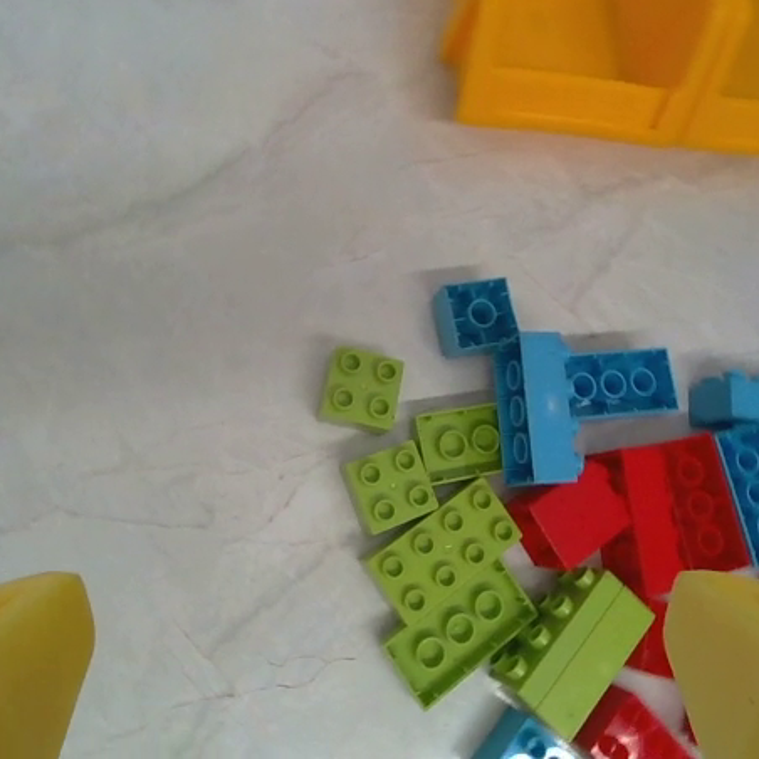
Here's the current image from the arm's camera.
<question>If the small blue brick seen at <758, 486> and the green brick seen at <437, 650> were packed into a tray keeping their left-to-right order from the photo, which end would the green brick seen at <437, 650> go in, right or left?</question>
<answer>left</answer>
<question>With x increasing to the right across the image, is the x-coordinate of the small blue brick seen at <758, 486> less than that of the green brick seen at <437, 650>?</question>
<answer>no</answer>
